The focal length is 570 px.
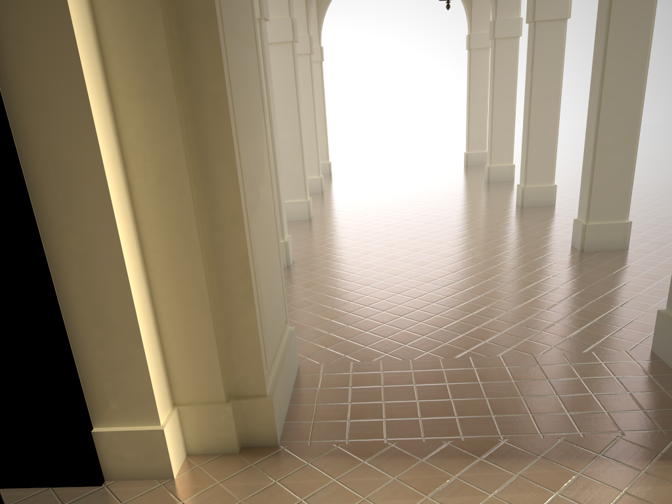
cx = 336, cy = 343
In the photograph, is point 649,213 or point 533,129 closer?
point 649,213

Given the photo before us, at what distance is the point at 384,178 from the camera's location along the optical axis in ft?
59.5

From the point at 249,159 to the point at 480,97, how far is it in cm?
1687

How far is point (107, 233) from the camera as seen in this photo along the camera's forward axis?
3.57 m

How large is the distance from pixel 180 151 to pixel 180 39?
64 cm

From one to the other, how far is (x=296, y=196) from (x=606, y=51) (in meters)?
6.66

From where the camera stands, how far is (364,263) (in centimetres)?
927

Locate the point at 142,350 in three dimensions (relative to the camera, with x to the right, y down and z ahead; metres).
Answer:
(-1.31, 0.05, 3.89)

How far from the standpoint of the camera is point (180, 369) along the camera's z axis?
4269mm

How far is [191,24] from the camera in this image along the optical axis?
11.3 feet

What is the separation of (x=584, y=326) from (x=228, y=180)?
14.3ft

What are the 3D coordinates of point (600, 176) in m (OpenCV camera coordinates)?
(3.96, -2.50, 8.60)

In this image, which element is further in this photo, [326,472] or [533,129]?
[533,129]

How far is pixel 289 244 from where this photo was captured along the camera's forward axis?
30.8ft

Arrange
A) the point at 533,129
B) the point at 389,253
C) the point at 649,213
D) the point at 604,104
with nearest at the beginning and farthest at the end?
the point at 604,104 < the point at 389,253 < the point at 649,213 < the point at 533,129

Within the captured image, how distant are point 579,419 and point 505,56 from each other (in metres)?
13.2

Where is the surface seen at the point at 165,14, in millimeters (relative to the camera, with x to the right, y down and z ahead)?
(-1011, -1945, 3398)

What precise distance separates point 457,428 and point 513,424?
450 millimetres

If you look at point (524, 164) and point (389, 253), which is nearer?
point (389, 253)

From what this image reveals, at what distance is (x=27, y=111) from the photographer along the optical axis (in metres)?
3.31

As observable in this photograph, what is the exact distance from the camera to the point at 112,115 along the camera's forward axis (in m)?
3.55

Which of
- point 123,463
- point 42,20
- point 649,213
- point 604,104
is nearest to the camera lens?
point 42,20

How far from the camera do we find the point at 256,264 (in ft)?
13.9
